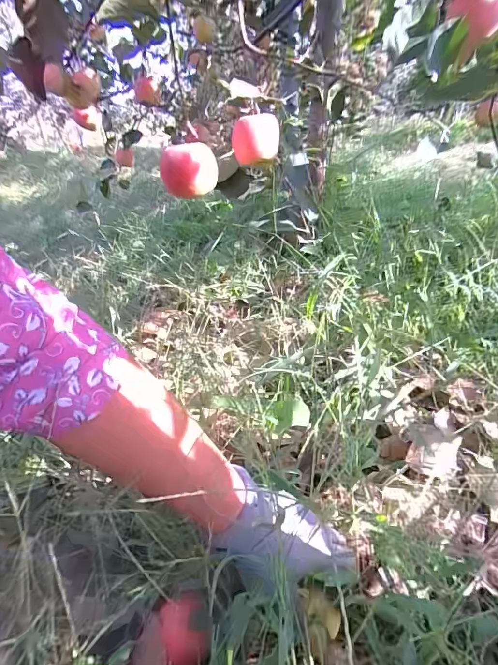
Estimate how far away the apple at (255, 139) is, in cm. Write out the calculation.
Edges: (254, 114), (254, 166)
True size ≈ 6.9 cm
Size in the image = 166 − 114 = 52 px
Focal length ≈ 360 px
Distance from the camera = focal length × true size / size in the image = 360 × 6.9 / 52 = 47.8 cm
